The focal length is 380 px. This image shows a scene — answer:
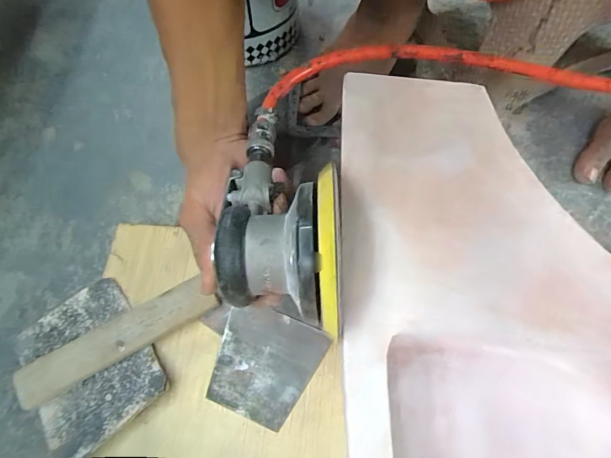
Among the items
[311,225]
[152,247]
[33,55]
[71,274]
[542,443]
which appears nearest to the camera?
[311,225]

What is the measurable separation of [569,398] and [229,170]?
31.1cm

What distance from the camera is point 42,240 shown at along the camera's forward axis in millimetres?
475

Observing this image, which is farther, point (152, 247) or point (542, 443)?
point (152, 247)

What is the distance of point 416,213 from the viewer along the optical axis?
0.263m

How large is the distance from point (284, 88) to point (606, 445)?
1.253 feet

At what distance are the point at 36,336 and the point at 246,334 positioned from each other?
0.217m

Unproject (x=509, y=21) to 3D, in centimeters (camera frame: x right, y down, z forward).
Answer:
(20.4, -20.8, 38.1)

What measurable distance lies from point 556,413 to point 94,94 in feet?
2.116

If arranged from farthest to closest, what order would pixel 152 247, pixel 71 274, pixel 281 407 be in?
1. pixel 71 274
2. pixel 152 247
3. pixel 281 407

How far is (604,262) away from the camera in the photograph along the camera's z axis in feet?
0.788

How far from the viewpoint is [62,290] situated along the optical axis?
448mm

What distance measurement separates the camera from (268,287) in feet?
0.828

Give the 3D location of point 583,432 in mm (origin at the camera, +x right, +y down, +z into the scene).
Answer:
(203, 149, 273)

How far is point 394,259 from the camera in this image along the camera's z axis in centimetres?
25.1

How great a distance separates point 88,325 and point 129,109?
313 millimetres

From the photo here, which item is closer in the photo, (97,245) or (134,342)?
(134,342)

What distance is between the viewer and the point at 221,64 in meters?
0.318

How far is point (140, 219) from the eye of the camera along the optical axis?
0.476m

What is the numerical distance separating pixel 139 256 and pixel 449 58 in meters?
0.378

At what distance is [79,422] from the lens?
34.4 cm

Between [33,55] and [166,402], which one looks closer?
[166,402]

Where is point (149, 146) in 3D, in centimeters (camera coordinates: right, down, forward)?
(-21.5, -11.4, 52.1)
